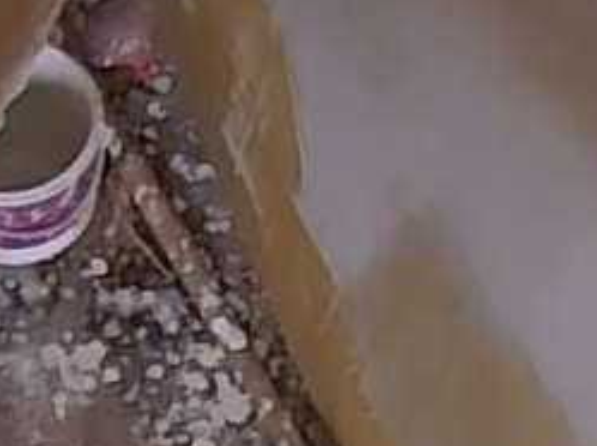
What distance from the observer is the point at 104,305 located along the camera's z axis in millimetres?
1444

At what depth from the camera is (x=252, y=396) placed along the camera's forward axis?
1.424 meters

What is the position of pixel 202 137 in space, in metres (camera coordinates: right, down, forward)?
(-0.106, -0.094, 1.547)

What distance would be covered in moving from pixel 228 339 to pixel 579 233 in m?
0.660

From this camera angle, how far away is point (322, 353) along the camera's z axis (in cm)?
132.6

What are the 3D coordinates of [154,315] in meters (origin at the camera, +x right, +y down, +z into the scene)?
(-0.147, 0.095, 1.441)

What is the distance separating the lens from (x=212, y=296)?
1443 millimetres

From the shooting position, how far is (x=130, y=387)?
1.422 metres

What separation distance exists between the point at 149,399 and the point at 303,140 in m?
0.361

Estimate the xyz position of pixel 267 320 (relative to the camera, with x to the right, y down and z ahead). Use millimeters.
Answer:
(-33, 100, 1459)

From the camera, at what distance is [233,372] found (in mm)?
1430

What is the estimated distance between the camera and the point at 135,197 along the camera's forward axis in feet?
4.774

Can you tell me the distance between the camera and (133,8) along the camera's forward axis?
1526 millimetres

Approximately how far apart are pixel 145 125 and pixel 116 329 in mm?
233

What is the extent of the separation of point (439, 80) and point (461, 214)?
0.305ft

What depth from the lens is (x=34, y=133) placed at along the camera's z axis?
54.17 inches
